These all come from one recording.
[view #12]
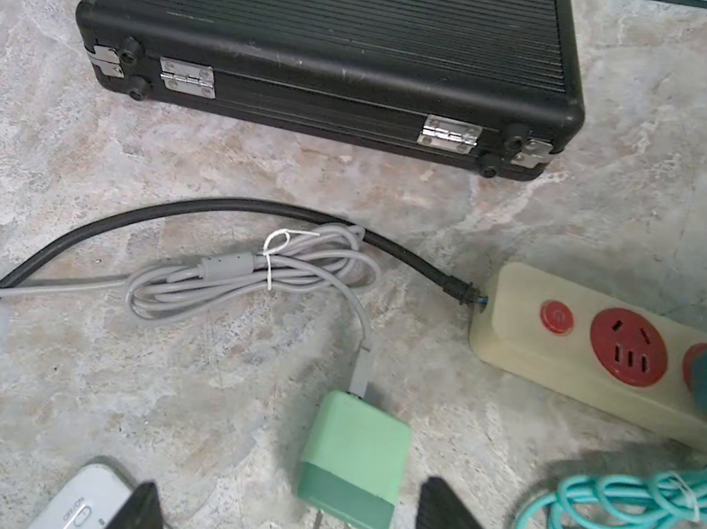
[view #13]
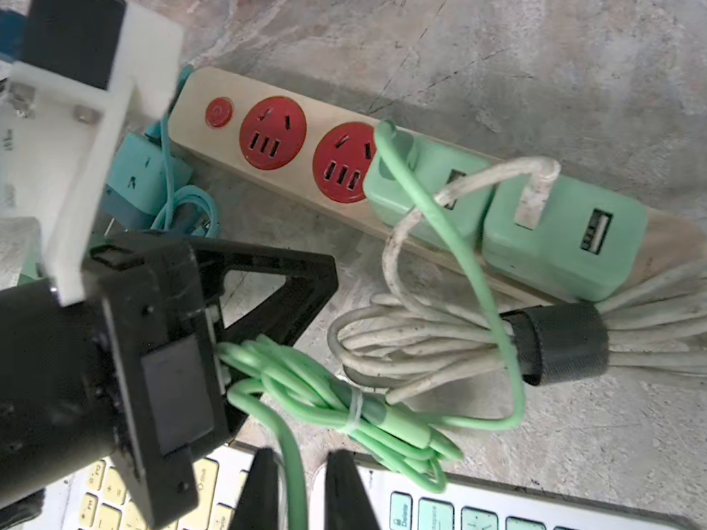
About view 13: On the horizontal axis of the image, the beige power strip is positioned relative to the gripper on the left.
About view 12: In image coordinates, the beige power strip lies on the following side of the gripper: right.
